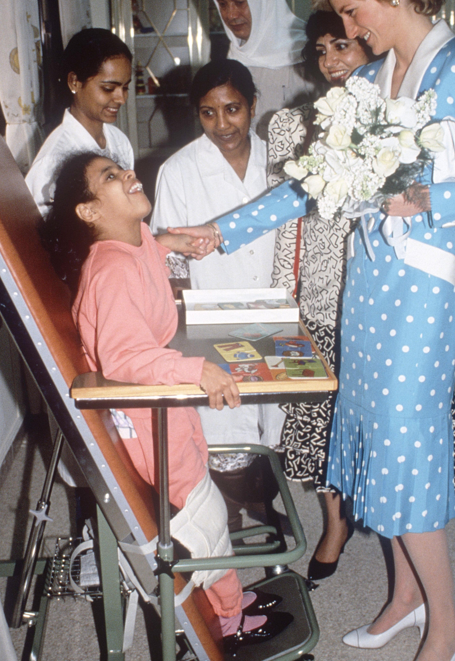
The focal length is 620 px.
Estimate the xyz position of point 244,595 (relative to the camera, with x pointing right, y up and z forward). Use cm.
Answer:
(5, -74, 174)

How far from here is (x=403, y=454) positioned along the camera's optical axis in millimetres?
1453

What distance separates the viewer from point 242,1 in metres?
2.78

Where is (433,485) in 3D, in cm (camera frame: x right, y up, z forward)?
(49, -37, 147)

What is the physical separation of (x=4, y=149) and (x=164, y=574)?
1.02m

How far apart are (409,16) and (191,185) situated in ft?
3.26

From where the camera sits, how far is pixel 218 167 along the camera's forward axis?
213 centimetres

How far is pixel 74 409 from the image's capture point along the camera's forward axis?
122 cm

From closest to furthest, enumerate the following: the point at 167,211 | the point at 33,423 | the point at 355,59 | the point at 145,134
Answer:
the point at 355,59 → the point at 167,211 → the point at 33,423 → the point at 145,134

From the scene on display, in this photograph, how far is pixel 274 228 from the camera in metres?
1.77

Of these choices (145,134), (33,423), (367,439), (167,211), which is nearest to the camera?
(367,439)

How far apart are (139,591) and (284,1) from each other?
264 centimetres

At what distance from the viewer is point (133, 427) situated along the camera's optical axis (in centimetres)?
143

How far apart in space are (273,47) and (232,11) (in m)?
0.24

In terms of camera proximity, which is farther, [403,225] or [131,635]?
[131,635]

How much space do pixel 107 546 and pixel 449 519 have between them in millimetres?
830

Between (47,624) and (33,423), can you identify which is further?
(33,423)

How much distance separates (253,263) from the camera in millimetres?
2190

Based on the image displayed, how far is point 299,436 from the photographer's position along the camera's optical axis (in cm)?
199

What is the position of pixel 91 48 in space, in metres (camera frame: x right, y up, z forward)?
(-0.45, 0.94, 2.08)

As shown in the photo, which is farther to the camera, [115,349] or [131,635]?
[131,635]

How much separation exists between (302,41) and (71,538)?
237 cm

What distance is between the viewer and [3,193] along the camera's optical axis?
1.29 meters
